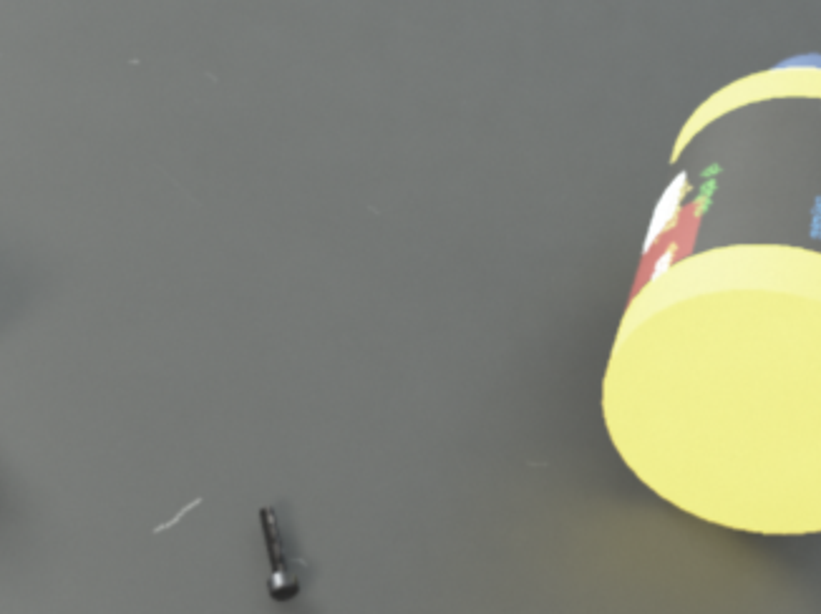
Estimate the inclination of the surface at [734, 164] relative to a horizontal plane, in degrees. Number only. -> 41
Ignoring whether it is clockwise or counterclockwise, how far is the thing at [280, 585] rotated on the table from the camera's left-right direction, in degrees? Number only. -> 75
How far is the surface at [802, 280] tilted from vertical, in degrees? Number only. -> 82
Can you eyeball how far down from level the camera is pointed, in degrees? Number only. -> 39
